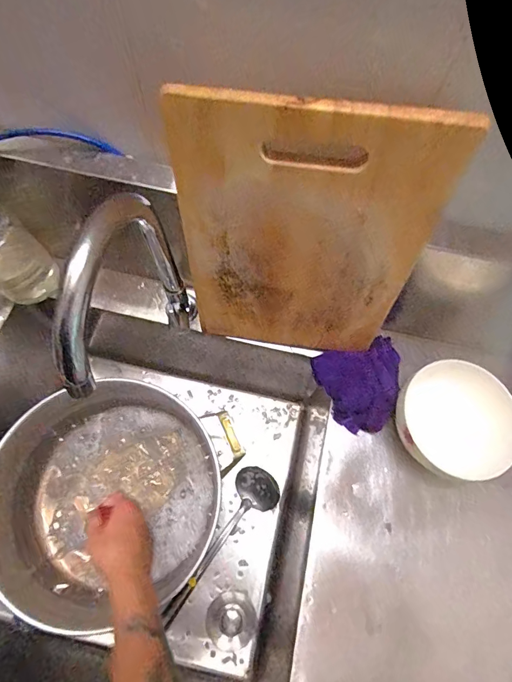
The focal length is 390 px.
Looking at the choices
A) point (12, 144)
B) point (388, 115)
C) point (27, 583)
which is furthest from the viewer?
point (27, 583)

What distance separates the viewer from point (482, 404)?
19.49 inches

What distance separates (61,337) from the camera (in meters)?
0.301

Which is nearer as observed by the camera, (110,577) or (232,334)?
(110,577)

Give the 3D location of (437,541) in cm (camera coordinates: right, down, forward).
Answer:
(23.7, 26.4, 50.6)

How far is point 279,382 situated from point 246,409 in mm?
92

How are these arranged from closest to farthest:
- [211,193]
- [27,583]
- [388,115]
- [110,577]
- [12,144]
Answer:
[388,115] → [211,193] → [12,144] → [110,577] → [27,583]

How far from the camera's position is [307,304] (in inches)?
19.36

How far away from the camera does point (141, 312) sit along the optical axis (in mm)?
604

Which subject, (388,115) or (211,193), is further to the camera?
(211,193)

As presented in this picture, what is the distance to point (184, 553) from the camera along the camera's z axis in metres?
0.694

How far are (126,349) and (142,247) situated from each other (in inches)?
12.37

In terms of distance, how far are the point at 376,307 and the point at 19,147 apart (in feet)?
1.422

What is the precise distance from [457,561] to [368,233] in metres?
0.435

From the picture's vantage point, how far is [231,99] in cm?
28.8

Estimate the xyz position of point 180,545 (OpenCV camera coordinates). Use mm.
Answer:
(-137, 370, 699)

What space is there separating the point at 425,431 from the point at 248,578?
0.455 m

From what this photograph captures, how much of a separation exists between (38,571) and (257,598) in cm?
38.3

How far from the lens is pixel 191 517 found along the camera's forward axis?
2.354 ft

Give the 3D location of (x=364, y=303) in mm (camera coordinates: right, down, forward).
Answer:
(133, -46, 472)

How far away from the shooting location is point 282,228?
392 mm

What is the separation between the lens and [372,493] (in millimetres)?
517

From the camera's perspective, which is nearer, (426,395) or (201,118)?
(201,118)
